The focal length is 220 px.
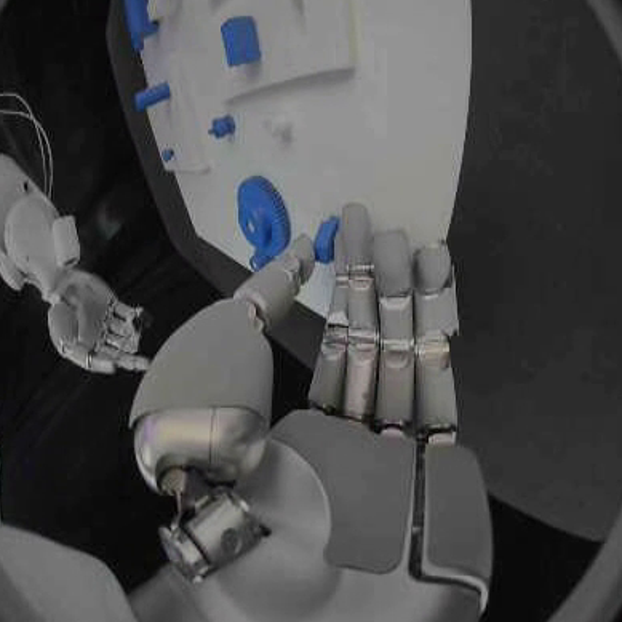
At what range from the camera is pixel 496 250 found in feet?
0.289

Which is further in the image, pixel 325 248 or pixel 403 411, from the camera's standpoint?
pixel 325 248

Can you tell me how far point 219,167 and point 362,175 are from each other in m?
0.157

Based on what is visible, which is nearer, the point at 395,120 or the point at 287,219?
the point at 395,120

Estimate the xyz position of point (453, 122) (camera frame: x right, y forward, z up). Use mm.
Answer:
(63, 68, 63)

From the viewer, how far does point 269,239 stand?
0.593ft

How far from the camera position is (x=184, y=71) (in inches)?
5.20

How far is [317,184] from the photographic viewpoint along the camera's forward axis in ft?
0.441

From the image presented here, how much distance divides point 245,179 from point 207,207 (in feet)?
0.391

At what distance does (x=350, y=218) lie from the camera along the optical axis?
0.115m

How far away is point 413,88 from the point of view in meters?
0.070

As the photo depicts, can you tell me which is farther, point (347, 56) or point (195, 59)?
point (195, 59)

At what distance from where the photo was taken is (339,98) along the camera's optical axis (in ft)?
0.299

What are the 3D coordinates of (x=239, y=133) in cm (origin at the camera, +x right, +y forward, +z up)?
(-5.8, 14.8, 11.5)

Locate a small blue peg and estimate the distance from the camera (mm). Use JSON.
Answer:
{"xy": [328, 239], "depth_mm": 136}

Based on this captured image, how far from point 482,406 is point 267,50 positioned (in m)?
0.253

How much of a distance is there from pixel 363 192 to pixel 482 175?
0.214 ft

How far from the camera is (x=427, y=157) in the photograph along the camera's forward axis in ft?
0.277
